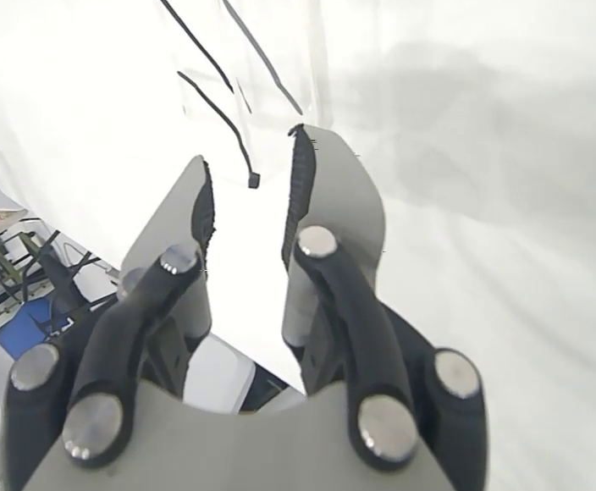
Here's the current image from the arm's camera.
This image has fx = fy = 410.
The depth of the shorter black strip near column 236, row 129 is 18.2 cm.
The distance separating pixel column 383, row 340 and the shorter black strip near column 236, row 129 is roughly 14.1 cm.
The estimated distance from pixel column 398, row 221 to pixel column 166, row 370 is 11.1 cm.
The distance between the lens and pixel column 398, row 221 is 15.9 cm.
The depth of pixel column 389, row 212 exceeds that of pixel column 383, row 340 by 8.8 cm.
